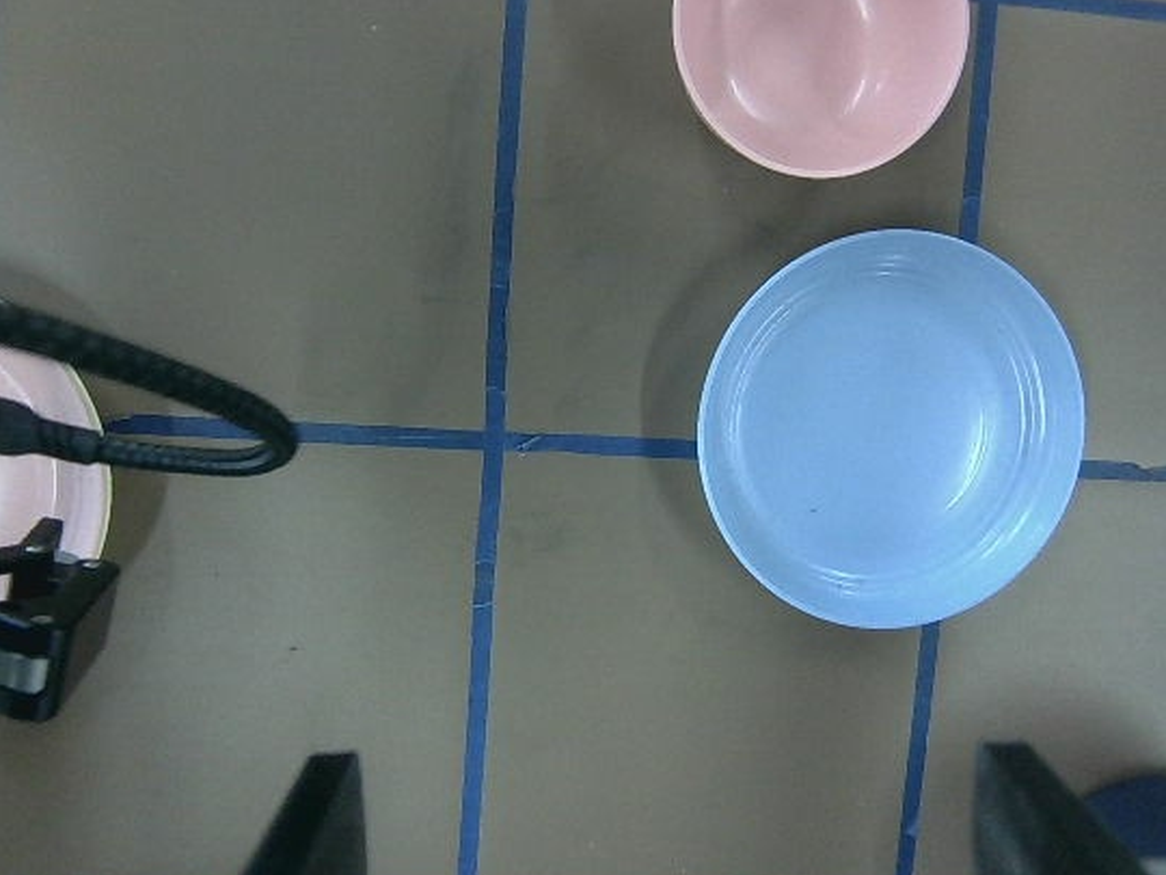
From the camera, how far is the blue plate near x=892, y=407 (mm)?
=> Somewhere near 521mm.
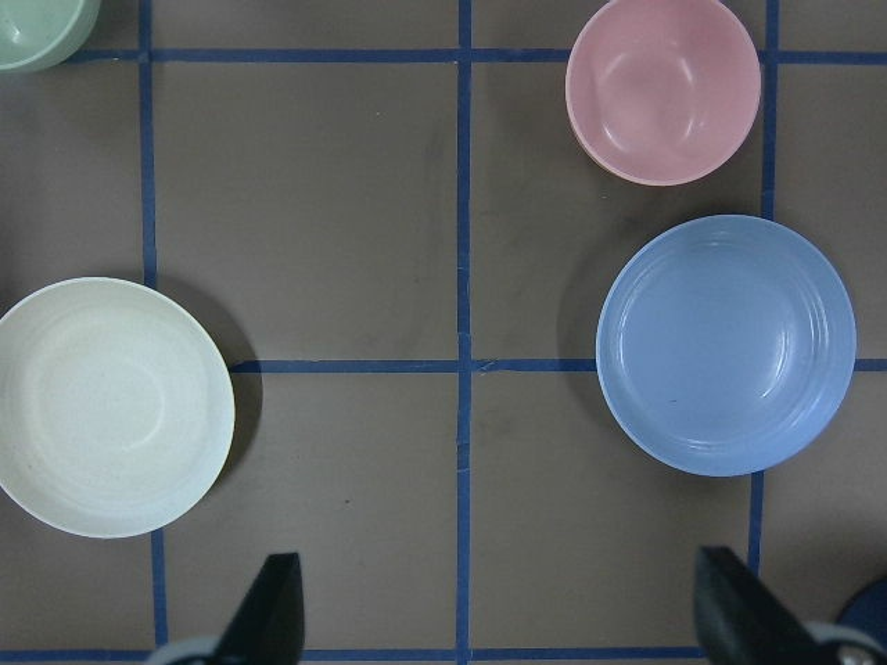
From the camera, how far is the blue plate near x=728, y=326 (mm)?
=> Somewhere near 510mm.
